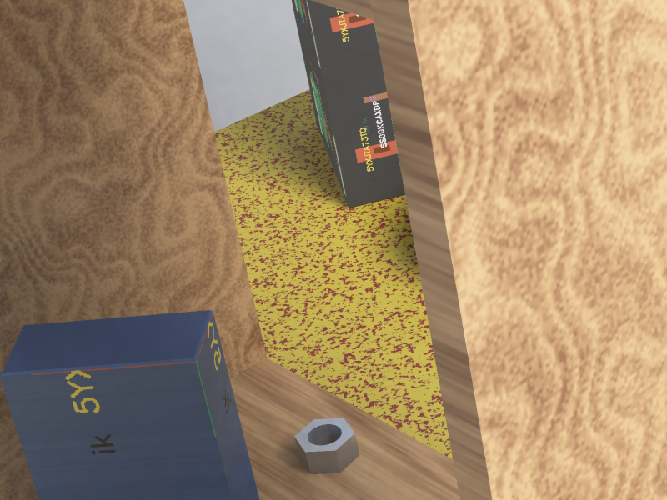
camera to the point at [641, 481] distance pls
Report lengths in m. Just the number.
0.375
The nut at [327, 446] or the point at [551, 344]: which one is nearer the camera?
point at [551, 344]
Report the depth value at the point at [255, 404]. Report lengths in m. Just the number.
0.721
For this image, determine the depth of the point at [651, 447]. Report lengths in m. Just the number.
0.374
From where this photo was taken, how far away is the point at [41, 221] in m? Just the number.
0.660
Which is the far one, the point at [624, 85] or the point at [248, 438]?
point at [248, 438]
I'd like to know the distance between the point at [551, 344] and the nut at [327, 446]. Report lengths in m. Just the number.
0.335
